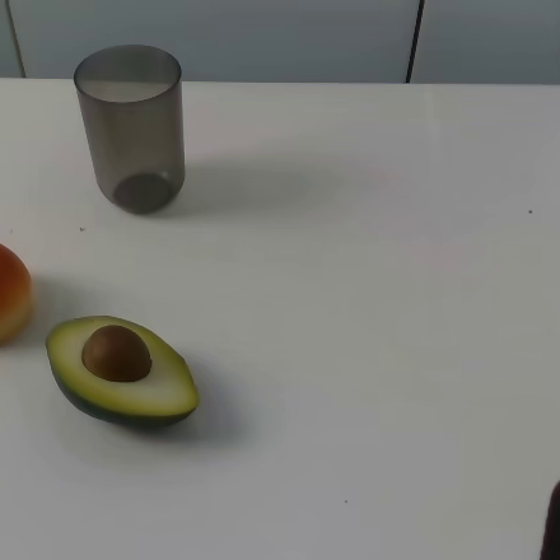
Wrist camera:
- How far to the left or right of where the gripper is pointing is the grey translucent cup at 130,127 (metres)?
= 0.057 left
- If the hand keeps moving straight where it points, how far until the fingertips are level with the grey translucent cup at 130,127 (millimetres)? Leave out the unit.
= 409
